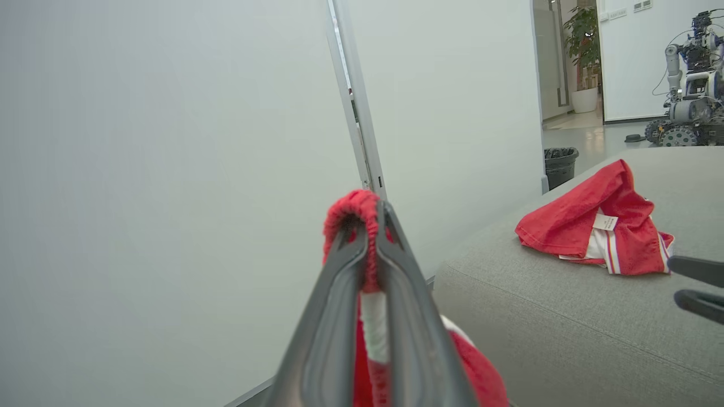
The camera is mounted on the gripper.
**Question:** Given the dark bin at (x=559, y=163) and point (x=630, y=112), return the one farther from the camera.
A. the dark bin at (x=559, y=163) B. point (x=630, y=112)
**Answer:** B

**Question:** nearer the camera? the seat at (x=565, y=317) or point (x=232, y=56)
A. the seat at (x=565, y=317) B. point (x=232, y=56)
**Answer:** A

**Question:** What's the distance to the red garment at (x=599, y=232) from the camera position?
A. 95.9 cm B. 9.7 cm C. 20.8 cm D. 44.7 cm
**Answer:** D

